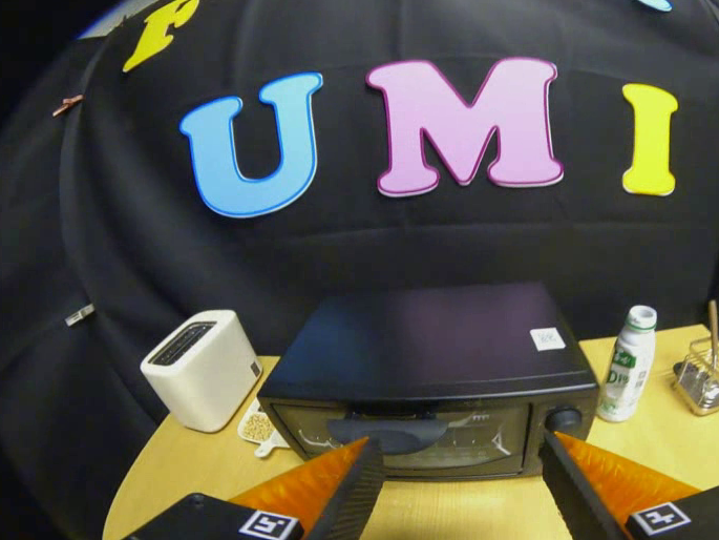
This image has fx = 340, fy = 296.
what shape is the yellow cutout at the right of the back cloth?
a capital letter I
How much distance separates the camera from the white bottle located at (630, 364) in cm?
About 28.9 cm.
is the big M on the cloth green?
no, it's pink
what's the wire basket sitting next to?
the white bottle
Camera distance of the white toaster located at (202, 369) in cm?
About 51.0 cm.
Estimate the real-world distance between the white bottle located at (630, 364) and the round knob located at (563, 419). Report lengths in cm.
About 15.8 cm.
